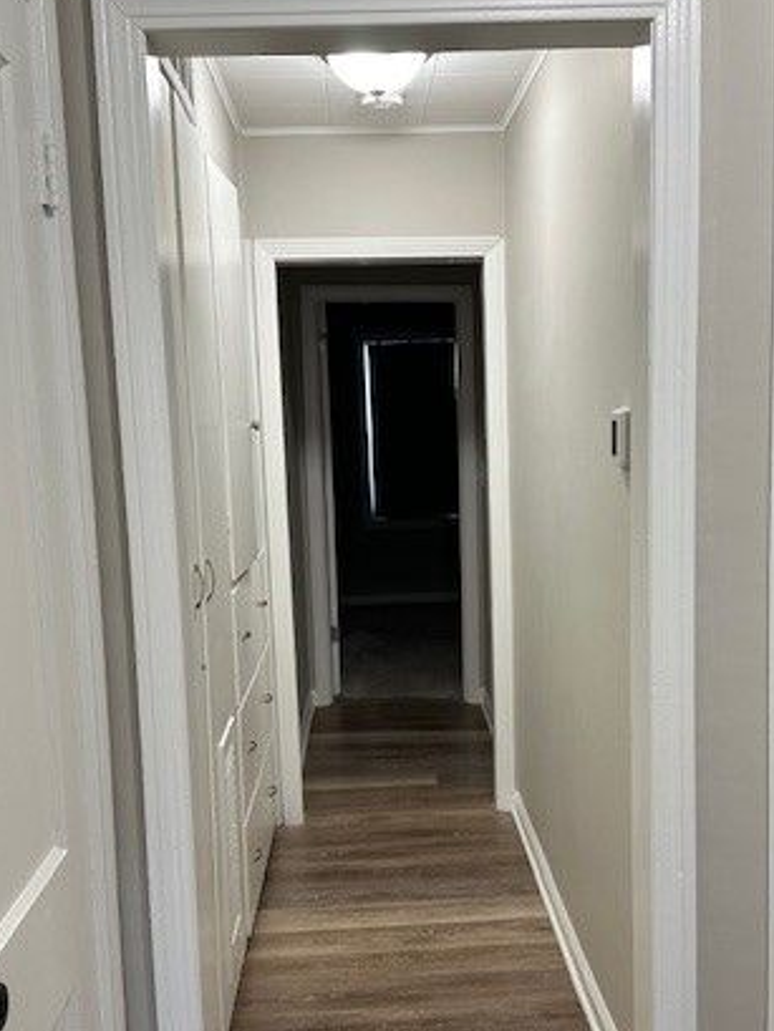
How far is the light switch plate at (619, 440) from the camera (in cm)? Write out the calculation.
Opposite edges: (623, 407), (623, 474)
True size: about 12.7 cm
Apparent size = 474 - 407 = 67 px
Focal length: about 1140 px
Distance from the camera = focal length * true size / apparent size = 1140 * 12.7 / 67 = 216.1 cm
